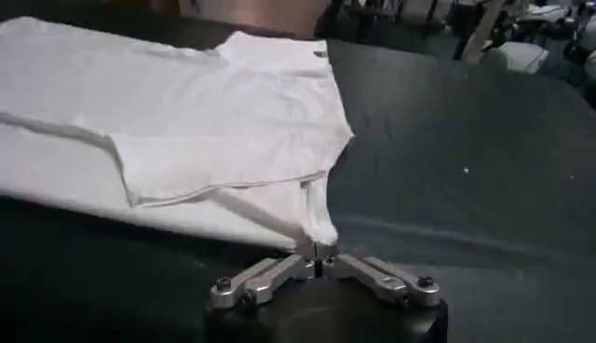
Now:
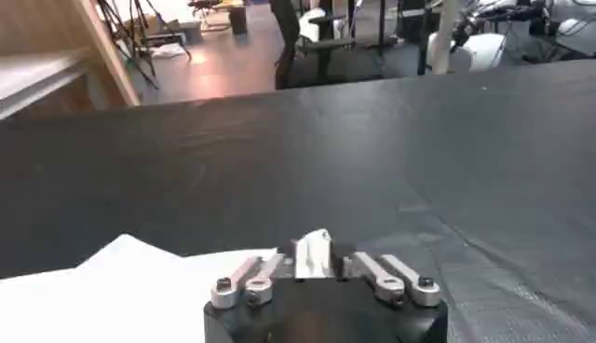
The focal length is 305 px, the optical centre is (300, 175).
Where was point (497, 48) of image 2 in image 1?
[532, 60]
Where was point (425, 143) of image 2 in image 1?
[404, 98]
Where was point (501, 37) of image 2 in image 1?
[543, 52]
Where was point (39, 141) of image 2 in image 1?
[133, 27]
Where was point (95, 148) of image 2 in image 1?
[176, 43]
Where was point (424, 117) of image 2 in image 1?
[412, 83]
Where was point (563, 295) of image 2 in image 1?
[433, 178]
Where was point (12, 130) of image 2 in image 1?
[110, 14]
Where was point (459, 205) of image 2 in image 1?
[406, 133]
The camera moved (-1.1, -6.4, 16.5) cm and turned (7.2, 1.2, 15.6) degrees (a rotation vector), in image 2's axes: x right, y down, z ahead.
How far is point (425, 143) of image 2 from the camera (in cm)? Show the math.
In image 1: (404, 98)
Lens distortion: small
With the camera's turn undone = (404, 98) rotated by (-7.2, -1.2, -15.6) degrees = (376, 114)
Shift in x = 376 - 425 = -49 px
Pixels from centre = 376 - 300 = 76 px
Depth = (focal length * move right - pixels from centre * move ahead) / shift = (305 * (-1.1) - 76 * 16.5) / (-49) = (-335.5 - 1254) / (-49) = -1589.5 / (-49) = 32.4 cm
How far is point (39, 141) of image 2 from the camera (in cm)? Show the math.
In image 1: (133, 27)
Lens distortion: small
With the camera's turn undone = (133, 27) rotated by (-7.2, -1.2, -15.6) degrees = (104, 118)
Shift in x = 104 - 39 = 65 px
Pixels from centre = 104 - 300 = -196 px
Depth = (focal length * move right - pixels from centre * move ahead) / shift = (305 * (-1.1) - (-196) * 16.5) / 65 = (-335.5 - (-3234)) / 65 = 2898.5 / 65 = 44.6 cm
